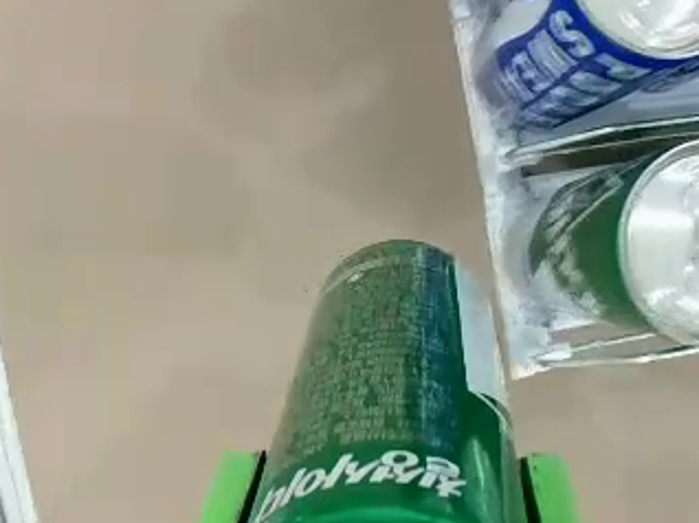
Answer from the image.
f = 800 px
[request] Find the distance between the spot at <414, 471> and the spot at <295, 86>. Use cm. Answer in a sentence.
[reply] Between the spot at <414, 471> and the spot at <295, 86>, the distance is 24.3 cm.
[request] Which sits closer to the camera, the spot at <458, 297> or the spot at <1, 451>, in this frame? Answer in a sentence.
[reply] Between the spot at <458, 297> and the spot at <1, 451>, the one closer to the camera is the spot at <458, 297>.
[request] Depth to the spot at <647, 56>, please. Use cm. Answer in a sentence.
[reply] The spot at <647, 56> appears at a camera distance of 18.5 cm.
[request] How far from the camera would you say the spot at <616, 220> is? Use cm. Answer in a sentence.
[reply] The scene depth at the spot at <616, 220> is 18.6 cm.
[request] is the spot at <282, 497> more distant from the lens than the spot at <295, 86>
[reply] no
